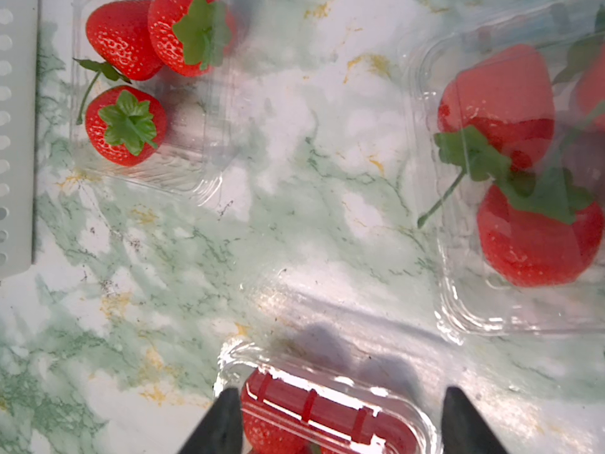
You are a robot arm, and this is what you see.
end effector aim correction toward the strawberry @ column 125, row 114	4.2 inches to the left, 0.7 inches up
forward end effector travel left to the strawberry @ column 125, row 114	5.6 inches
